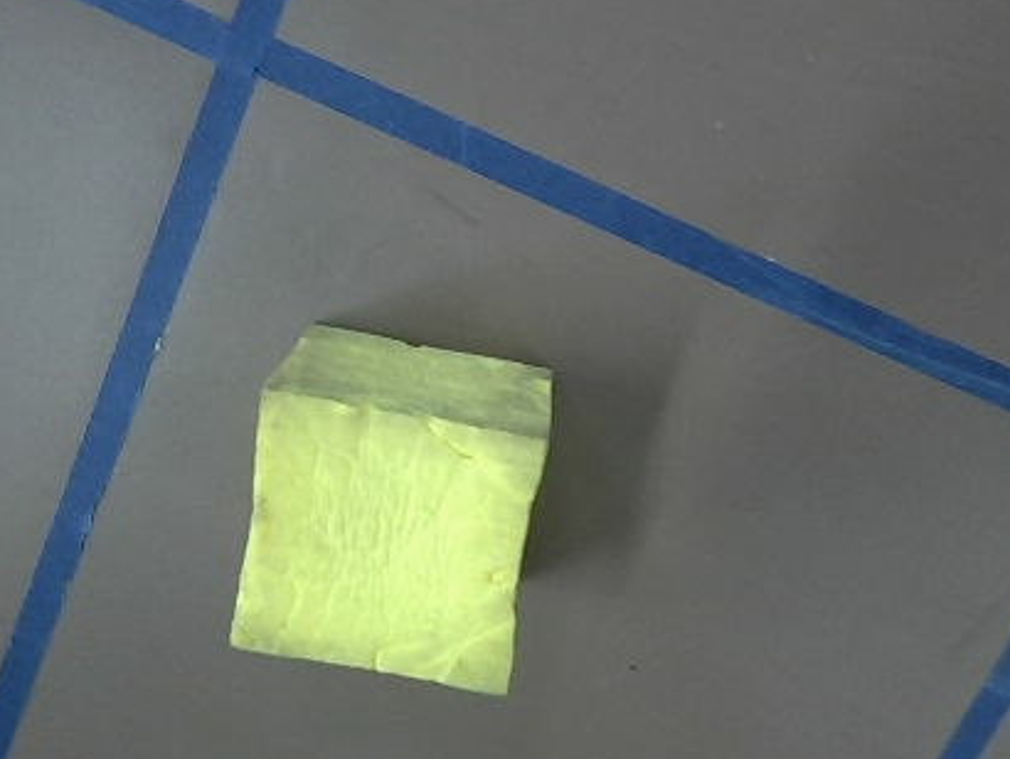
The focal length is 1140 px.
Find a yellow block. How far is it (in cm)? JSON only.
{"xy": [397, 464], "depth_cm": 23.1}
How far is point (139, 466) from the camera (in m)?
0.298
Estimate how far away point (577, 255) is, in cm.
28.1
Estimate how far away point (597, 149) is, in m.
0.274
